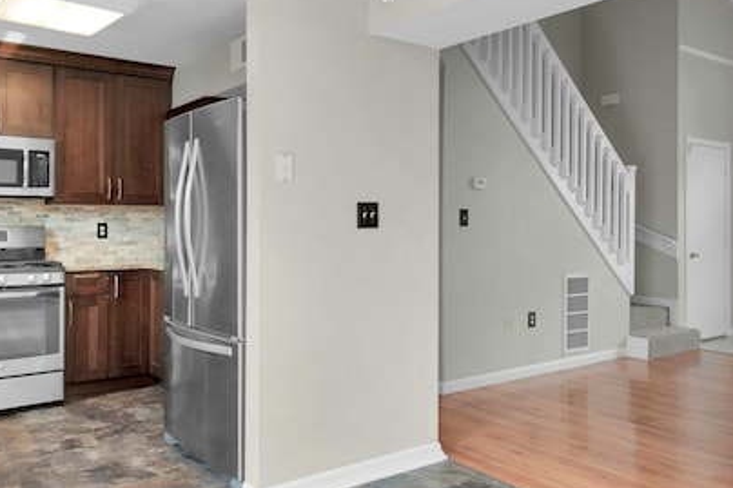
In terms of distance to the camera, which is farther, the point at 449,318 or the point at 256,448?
the point at 449,318

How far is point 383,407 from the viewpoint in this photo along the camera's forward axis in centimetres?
335

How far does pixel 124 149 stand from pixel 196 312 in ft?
7.41

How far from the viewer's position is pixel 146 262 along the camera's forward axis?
553 cm

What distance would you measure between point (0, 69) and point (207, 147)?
7.55 ft

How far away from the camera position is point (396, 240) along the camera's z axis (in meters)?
3.37

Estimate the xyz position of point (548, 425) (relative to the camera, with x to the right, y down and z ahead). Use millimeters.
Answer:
(1074, 1072, 4140)

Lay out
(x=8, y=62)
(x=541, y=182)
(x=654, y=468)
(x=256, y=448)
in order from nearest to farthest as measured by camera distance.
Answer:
1. (x=256, y=448)
2. (x=654, y=468)
3. (x=8, y=62)
4. (x=541, y=182)

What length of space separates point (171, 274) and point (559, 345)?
3.32m

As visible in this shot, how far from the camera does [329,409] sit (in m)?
3.15

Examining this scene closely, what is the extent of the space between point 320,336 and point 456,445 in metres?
1.16

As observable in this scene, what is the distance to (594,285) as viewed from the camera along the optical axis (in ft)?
19.1

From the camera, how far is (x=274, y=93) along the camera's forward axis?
292cm

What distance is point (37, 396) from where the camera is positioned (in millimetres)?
4422

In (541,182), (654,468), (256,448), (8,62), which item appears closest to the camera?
(256,448)

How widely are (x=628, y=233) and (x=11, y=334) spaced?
513 cm

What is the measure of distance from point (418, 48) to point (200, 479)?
2.38m

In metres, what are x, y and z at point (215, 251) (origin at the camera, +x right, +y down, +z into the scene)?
(-0.72, 0.03, 3.18)

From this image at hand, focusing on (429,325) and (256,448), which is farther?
(429,325)

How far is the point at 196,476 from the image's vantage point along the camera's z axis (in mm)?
3283

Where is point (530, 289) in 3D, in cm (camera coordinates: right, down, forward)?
(126, 35, 534)

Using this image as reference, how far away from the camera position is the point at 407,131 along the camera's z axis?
3391 millimetres
